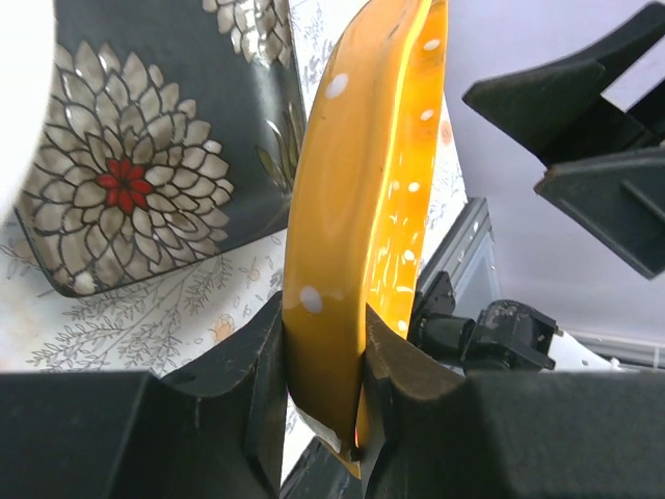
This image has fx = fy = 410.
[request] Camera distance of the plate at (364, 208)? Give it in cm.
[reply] 8.7 cm.
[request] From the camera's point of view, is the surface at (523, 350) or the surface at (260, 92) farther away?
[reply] The surface at (523, 350).
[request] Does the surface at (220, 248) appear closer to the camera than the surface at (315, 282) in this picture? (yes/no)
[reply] No.
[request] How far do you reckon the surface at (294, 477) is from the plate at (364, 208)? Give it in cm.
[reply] 34.4 cm.
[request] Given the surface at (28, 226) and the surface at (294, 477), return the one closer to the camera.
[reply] The surface at (28, 226).
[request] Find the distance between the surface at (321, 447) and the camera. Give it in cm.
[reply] 38.7 cm.
